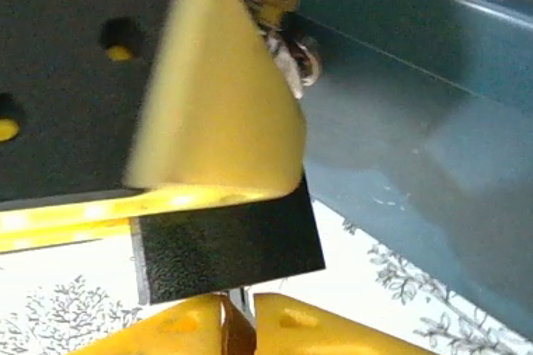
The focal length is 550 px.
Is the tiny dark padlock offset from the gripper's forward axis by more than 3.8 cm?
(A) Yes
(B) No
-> (B) No
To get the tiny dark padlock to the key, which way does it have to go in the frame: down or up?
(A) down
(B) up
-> (A) down
